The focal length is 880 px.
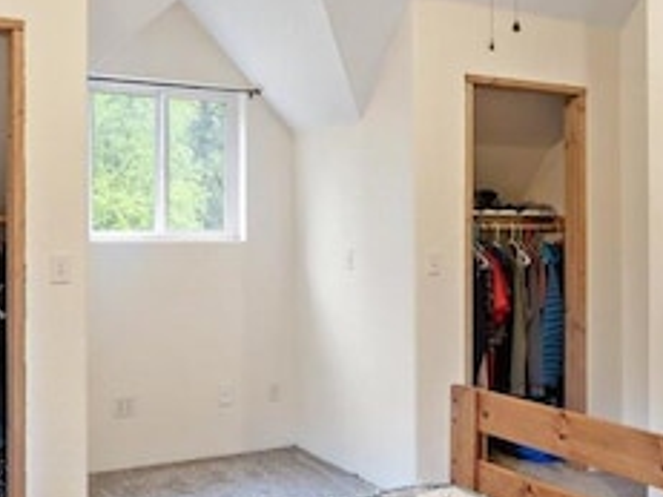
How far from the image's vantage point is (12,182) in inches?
131

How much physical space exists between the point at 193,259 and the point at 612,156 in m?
2.32

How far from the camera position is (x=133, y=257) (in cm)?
471

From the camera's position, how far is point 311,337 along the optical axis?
4965 mm

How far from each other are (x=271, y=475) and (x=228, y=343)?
0.81m

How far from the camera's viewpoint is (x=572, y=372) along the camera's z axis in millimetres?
4609

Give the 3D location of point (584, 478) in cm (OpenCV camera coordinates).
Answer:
(130, 117, 440)

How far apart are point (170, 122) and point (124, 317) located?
43.1 inches

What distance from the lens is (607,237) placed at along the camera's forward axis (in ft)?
15.2

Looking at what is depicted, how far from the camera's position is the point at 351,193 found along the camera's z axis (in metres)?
4.57

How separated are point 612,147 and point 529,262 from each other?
2.47 ft

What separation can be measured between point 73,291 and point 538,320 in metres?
2.42

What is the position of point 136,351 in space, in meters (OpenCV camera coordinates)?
(-1.00, 0.54, 4.72)

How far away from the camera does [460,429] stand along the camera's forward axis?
2405 mm

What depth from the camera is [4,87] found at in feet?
12.2

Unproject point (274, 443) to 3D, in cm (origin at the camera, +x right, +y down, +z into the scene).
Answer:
(-31, 112, 506)

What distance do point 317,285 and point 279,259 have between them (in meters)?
0.33

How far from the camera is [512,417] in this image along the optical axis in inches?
88.8
